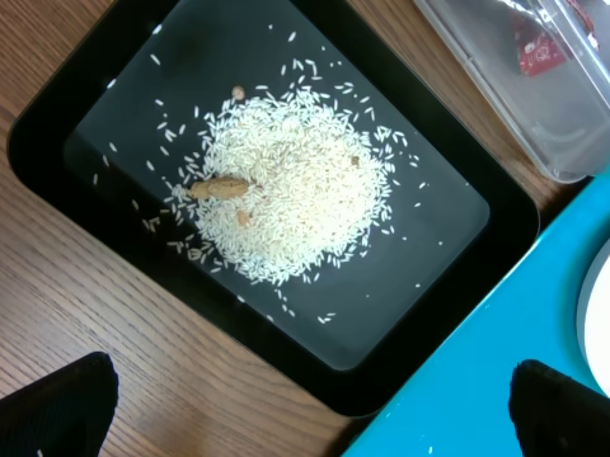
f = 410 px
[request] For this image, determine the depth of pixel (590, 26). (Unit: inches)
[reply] 10.6in.
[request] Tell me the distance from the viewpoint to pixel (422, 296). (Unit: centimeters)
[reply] 29.9cm.
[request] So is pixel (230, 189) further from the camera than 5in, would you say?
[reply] Yes.
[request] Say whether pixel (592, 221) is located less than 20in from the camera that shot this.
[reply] Yes.
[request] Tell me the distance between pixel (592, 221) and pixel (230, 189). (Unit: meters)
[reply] 0.267m.
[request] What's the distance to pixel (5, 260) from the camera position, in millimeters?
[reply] 263mm.
